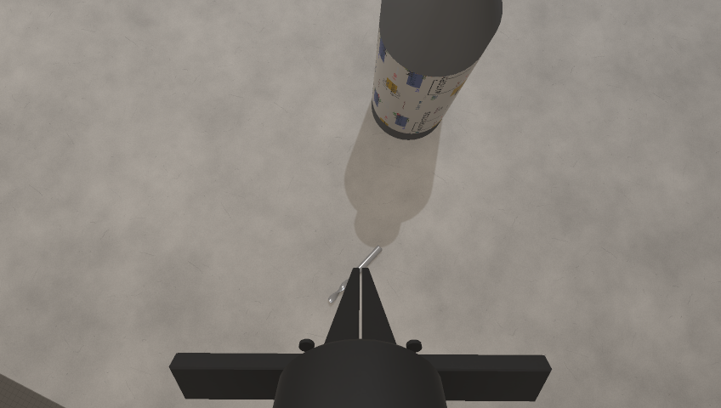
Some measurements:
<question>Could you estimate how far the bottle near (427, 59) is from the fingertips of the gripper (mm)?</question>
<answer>116</answer>
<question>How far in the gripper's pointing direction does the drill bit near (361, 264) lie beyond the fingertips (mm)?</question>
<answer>75</answer>
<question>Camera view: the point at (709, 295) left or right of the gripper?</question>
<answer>right</answer>
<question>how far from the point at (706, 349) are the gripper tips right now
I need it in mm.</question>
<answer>300</answer>
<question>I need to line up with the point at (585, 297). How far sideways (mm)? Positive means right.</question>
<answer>+181</answer>
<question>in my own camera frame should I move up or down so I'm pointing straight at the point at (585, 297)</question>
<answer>down</answer>
